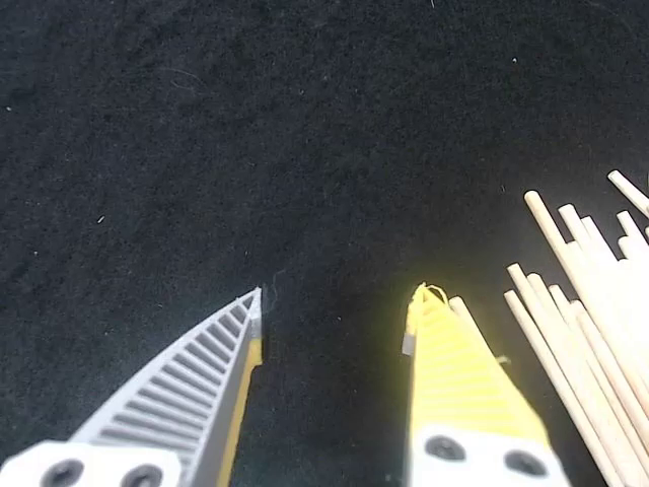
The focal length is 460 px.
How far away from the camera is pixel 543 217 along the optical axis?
0.645ft

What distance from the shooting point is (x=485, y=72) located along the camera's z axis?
0.201 metres

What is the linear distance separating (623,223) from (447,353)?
0.467 feet

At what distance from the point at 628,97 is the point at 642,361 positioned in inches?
4.58

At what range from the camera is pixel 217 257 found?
180 millimetres

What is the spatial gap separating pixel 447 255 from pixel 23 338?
0.166 m

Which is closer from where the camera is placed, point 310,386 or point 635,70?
point 310,386

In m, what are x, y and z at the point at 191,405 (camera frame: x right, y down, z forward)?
(-0.024, 0.033, 0.092)

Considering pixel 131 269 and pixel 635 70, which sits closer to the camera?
pixel 131 269

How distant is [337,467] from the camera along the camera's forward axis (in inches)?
6.94

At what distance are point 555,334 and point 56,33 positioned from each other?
23.4cm

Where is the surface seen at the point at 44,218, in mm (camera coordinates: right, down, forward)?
(-101, -7, 175)

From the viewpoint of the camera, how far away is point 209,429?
0.284ft

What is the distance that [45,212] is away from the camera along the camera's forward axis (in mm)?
175

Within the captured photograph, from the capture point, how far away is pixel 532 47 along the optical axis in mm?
205

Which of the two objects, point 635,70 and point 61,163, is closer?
point 61,163

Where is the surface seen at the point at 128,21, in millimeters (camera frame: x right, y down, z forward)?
(-74, -86, 186)

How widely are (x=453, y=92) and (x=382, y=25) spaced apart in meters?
0.042

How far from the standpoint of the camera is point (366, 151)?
0.191 m

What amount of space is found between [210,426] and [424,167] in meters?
0.141

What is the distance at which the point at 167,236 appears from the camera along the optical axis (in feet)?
0.586
